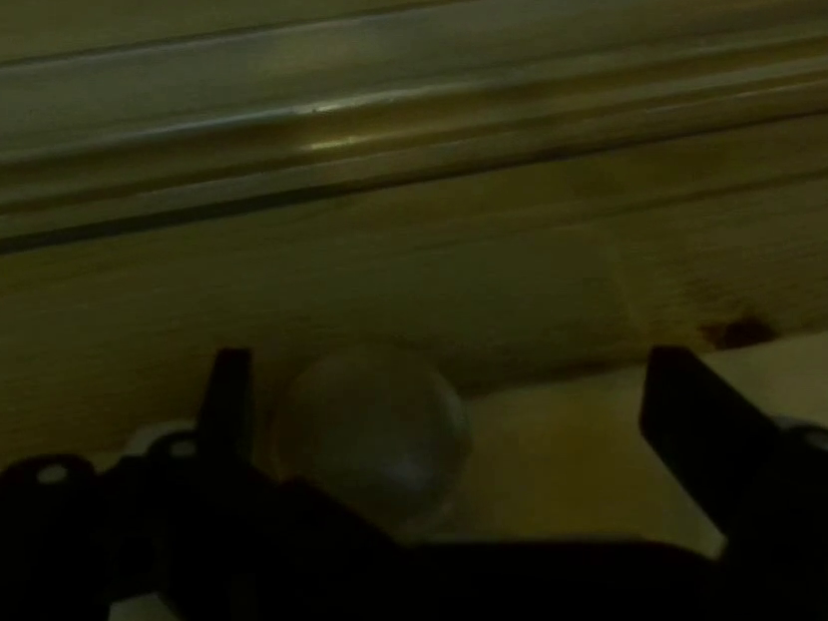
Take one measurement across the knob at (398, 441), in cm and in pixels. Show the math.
True size: about 4.3 cm
Opposite edges: (290, 382), (461, 475)
Size in pixels = sqrt((461 - 290)^2 + (475 - 382)^2) = 195 px
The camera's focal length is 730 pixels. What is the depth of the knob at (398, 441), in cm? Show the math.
Distance from the camera = focal length * true size / size in pixels = 730 * 4.3 / 195 = 16.1 cm
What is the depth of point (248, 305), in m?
0.19
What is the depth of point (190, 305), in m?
0.19
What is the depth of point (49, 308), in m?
0.19
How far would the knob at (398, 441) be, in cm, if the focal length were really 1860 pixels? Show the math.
Distance from the camera = focal length * true size / size in pixels = 1860 * 4.3 / 195 = 41.0 cm
